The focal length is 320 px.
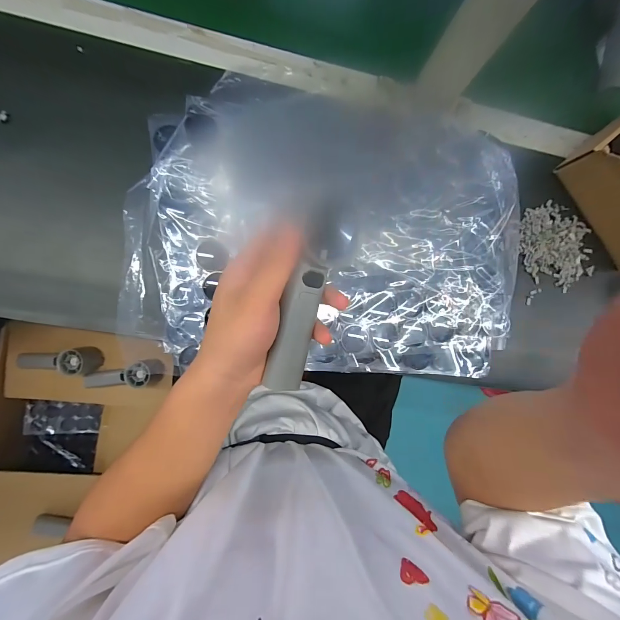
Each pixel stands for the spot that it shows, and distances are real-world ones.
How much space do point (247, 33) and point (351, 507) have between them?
2.975 ft

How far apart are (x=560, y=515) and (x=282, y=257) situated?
0.904 ft

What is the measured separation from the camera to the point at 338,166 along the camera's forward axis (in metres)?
0.344

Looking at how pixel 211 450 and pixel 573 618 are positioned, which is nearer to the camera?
pixel 573 618

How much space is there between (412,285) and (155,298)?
0.867 ft

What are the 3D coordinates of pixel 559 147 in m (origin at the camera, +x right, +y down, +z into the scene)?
(0.318, -0.207, 0.405)

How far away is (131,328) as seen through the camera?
0.947ft

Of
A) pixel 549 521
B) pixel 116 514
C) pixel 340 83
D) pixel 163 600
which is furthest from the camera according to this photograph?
pixel 340 83

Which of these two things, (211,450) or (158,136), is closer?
(211,450)

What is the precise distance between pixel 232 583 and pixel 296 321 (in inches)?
6.52

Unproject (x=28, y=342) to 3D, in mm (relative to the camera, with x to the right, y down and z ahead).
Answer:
(-605, 70, 685)

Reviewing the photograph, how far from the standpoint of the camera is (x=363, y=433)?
478mm

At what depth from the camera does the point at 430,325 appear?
1.130ft

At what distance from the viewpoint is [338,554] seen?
211mm

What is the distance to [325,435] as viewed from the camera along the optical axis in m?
0.424

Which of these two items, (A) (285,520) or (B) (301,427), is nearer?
(A) (285,520)

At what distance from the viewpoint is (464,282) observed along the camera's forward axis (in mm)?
349

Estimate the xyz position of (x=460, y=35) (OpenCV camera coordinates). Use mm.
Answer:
(141, -257, 298)

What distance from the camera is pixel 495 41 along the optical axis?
0.282 meters

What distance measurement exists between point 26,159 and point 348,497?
477 millimetres

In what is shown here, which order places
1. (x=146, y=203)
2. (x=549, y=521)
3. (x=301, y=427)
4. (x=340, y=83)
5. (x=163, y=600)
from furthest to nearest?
(x=301, y=427) > (x=340, y=83) > (x=146, y=203) > (x=549, y=521) > (x=163, y=600)

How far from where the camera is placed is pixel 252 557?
0.668 feet

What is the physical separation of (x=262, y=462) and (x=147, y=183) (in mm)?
294
